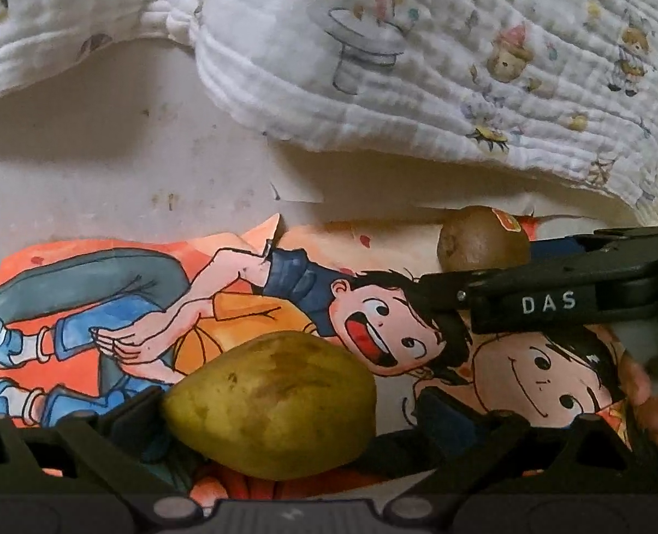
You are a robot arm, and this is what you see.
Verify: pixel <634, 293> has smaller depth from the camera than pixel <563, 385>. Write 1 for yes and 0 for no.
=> 1
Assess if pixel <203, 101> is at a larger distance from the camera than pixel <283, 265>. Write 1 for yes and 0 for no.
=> 0
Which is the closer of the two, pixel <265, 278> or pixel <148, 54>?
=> Pixel <148, 54>.
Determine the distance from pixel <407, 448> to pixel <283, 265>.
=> 11.9 centimeters.
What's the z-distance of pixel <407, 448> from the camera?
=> 15.3 centimeters.
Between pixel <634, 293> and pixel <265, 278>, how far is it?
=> 17.6 centimeters.
